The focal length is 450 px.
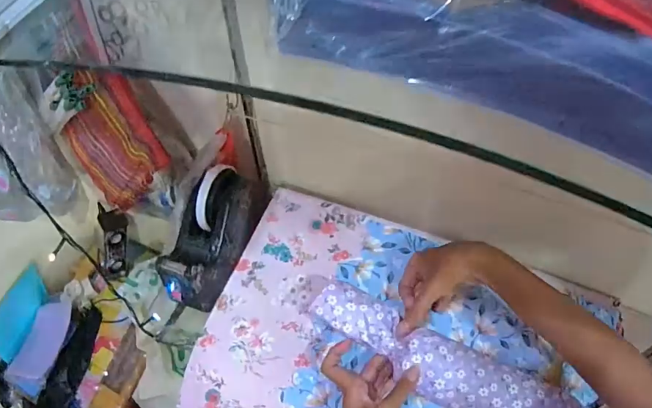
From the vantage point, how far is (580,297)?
20.16 inches

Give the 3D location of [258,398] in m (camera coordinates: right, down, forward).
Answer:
(-0.077, 0.214, 0.466)

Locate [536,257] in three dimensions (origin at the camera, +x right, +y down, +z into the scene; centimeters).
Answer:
(26.8, 6.1, 52.9)

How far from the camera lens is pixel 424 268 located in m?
0.49

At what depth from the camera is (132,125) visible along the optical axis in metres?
0.46

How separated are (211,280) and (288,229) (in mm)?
127

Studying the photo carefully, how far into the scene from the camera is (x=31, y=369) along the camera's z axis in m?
0.86

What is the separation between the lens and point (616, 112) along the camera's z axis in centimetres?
10.4

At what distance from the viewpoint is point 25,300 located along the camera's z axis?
941 millimetres

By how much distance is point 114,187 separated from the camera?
1.837 ft

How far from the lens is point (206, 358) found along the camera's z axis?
1.607ft

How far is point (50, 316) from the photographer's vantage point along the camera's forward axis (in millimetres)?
946

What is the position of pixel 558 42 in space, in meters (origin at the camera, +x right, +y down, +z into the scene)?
(0.063, -0.047, 0.107)

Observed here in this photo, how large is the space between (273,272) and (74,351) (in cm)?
67.8
